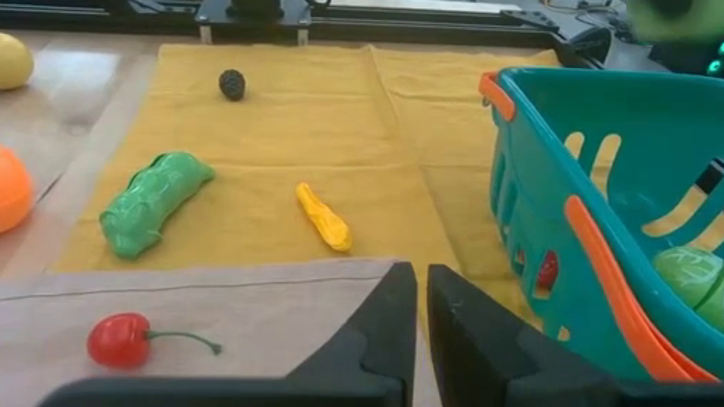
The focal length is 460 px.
1. So how far away from us is pixel (296, 216) in this picture?
1. 44.6 centimeters
2. 13.0 centimeters
3. 29.6 centimeters
4. 19.7 centimeters
3
2. What is the distance between the camera and pixel (248, 282)?
1. 13.2 centimeters
2. 25.0 centimeters
2
3. What is the distance between the camera and pixel (516, 339)?
1. 6.9 centimeters
2. 14.8 centimeters
1
4. Say the depth of pixel (456, 322).
1. 8.0 centimeters
2. 15.9 centimeters
3. 31.6 centimeters
4. 62.8 centimeters
1
